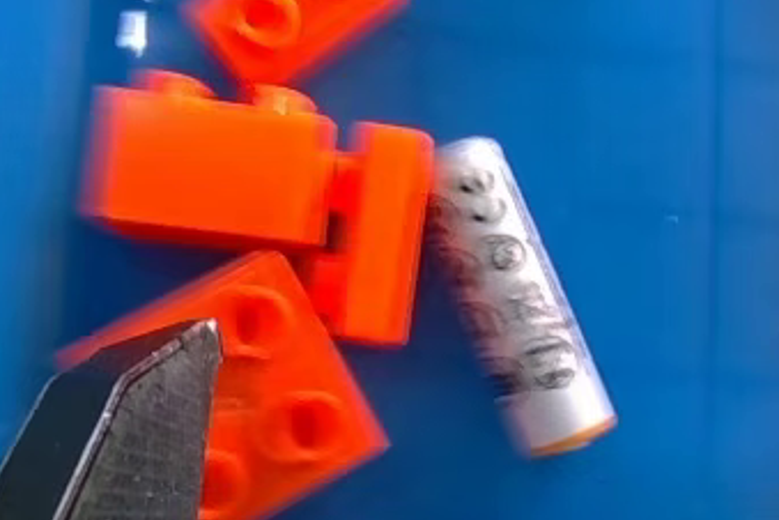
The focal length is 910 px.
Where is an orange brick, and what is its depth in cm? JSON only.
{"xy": [384, 228], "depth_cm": 13.2}
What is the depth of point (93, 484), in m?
0.07
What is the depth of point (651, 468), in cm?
14.6
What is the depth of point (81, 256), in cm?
14.1
